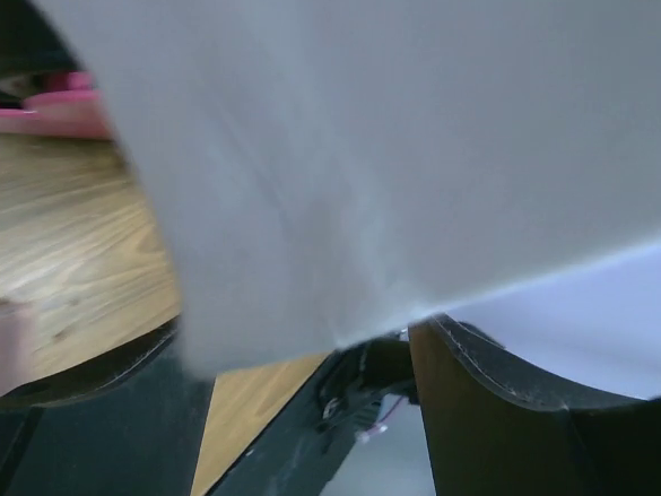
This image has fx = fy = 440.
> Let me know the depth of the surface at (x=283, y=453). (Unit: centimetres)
About 39.8 cm.
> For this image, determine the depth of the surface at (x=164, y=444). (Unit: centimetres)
About 9.8 cm.
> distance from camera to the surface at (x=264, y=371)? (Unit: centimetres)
About 37.2 cm.
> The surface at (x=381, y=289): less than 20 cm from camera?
Yes.
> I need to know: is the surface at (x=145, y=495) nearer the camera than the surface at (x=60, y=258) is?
Yes.
